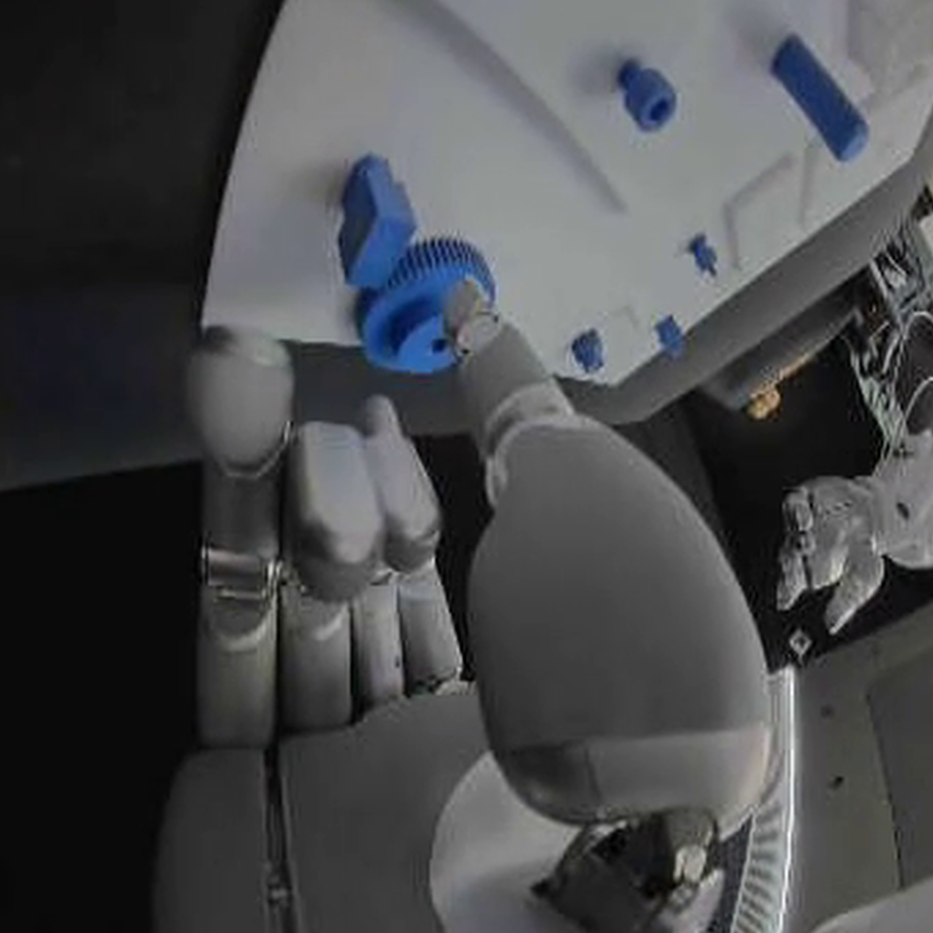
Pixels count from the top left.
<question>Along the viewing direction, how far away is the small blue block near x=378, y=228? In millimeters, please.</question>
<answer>81 millimeters</answer>
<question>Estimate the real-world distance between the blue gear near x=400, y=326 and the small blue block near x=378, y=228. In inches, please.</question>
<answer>2.1 inches</answer>
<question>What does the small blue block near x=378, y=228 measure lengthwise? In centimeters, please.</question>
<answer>3.1 centimeters</answer>
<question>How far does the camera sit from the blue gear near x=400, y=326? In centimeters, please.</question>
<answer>13.5 centimeters</answer>
